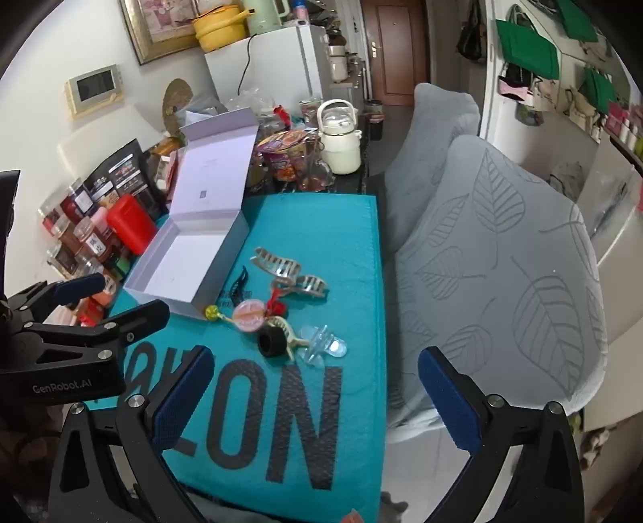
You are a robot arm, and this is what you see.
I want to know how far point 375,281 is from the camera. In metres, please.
0.386 metres

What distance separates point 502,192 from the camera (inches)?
10.9 inches

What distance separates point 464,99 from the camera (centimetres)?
47.3 centimetres

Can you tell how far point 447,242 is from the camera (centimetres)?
38.9 centimetres

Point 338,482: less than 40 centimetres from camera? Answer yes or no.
yes

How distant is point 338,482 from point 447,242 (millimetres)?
406 millimetres

